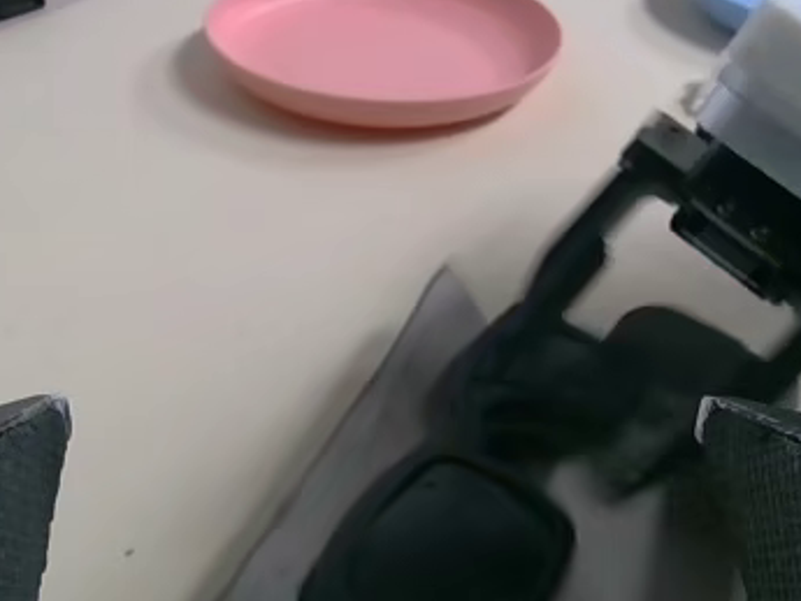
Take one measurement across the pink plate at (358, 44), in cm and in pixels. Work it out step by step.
Physical size ≈ 18.1 cm
Edge pixels: (212, 44), (560, 44)
Size in pixels = 560 - 212 = 348 px
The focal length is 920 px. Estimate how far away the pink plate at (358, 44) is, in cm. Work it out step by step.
Distance = focal length · physical size / size in pixels = 920 · 18.1 / 348 = 47.9 cm
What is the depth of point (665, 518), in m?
0.233
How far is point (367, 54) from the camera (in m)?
0.496
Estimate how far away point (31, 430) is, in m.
0.091
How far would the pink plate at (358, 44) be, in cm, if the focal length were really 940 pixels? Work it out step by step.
Distance = focal length · physical size / size in pixels = 940 · 18.1 / 348 = 48.9 cm
